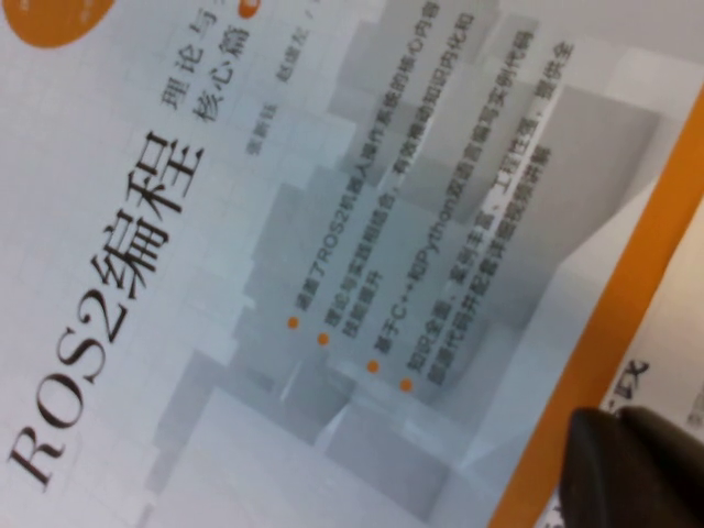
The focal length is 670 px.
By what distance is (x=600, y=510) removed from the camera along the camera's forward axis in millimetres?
92

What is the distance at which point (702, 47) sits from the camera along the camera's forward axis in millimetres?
135

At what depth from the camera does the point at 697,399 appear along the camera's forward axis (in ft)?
0.458

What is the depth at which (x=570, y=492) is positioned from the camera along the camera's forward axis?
0.115m

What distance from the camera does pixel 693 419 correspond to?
0.459 ft

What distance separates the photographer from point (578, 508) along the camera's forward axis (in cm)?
10.9
